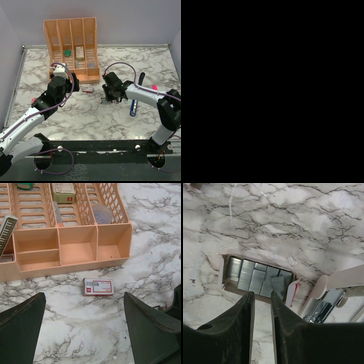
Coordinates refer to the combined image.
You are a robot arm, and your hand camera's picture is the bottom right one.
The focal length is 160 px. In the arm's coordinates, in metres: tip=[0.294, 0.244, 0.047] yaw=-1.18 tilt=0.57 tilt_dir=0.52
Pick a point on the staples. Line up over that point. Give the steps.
Staples: pixel (258, 278)
Spot straight below the gripper: (265, 284)
Error right in the picture ≈ -0.008 m
Error up in the picture ≈ 0.008 m
Picture right, in the arm's axes = (cos(yaw), sin(yaw)) = (cos(-1.18), sin(-1.18)) = (0.381, -0.925)
Picture up, in the arm's axes = (-sin(yaw), cos(yaw)) = (0.925, 0.381)
Move = error right · picture right + error up · picture up = -0.008 · (0.381, -0.925) + 0.008 · (0.925, 0.381) = (0.004, 0.010) m
Target = tip + move = (0.294, 0.244) + (0.004, 0.010) = (0.298, 0.254) m
Length of the move = √(0.004² + 0.010²) = 0.011 m
Lined up already (within 0.02 m)? 0.011 < 0.02, so yes
